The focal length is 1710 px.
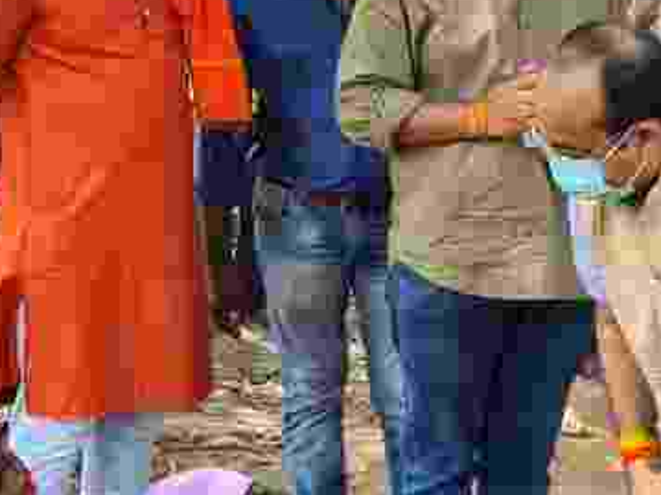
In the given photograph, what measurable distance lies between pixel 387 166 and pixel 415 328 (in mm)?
460

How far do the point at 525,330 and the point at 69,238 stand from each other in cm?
93

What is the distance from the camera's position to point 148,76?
11.6 ft

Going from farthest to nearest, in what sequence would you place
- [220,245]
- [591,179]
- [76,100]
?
[220,245]
[76,100]
[591,179]

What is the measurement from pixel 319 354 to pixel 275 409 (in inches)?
87.7

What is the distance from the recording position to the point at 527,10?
11.2ft

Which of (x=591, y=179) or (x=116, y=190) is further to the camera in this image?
(x=116, y=190)

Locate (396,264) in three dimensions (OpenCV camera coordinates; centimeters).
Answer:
(14, 3, 351)

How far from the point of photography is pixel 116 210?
349cm

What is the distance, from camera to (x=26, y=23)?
135 inches

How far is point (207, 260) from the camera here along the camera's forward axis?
3.86m

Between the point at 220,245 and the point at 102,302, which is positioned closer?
the point at 102,302

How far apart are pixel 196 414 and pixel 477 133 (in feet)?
9.61

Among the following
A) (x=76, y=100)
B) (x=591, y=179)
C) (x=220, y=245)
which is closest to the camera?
(x=591, y=179)

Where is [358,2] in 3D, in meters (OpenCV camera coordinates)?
(0.06, -0.49, 3.46)

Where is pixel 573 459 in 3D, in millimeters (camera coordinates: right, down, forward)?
(804, 702, 5610)

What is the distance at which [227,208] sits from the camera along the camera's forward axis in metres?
4.14

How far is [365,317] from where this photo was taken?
153 inches

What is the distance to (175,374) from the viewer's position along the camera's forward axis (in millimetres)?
3618

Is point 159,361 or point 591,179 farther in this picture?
point 159,361

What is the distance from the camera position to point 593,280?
2818mm

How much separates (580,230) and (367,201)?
3.47ft

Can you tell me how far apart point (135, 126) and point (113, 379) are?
516mm
